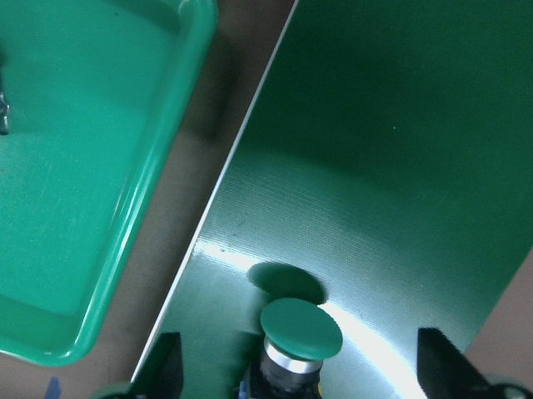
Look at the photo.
(1) Relative to the green tray seen at (101, 72), is the camera's pointing error a leftward one?
Solution: no
(2) If the green tray seen at (101, 72) were nudged toward the picture's centre line, which way would it travel, right or left?
Solution: right
